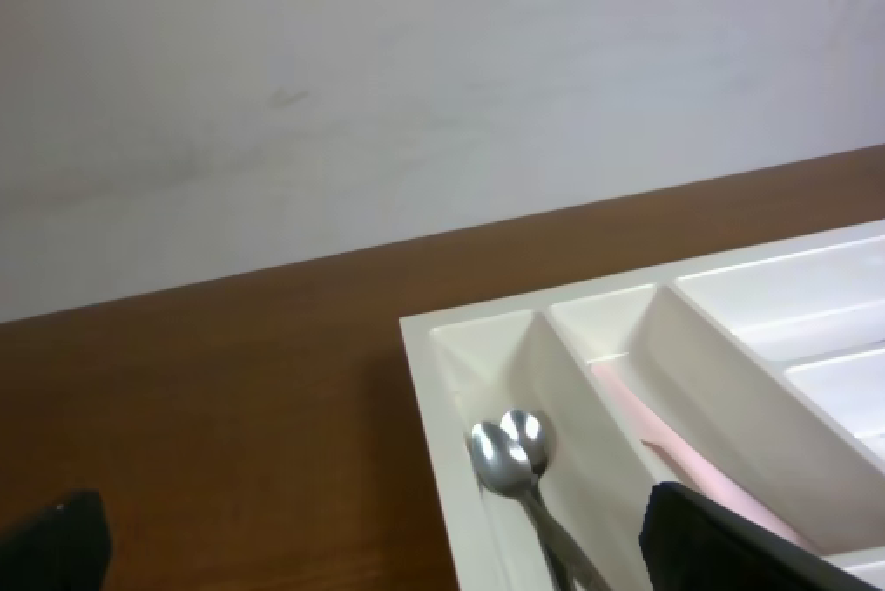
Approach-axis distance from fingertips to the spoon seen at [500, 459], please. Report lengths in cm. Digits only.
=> 16.9
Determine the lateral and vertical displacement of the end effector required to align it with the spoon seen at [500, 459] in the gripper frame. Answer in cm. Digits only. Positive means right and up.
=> (6.6, -13.2)
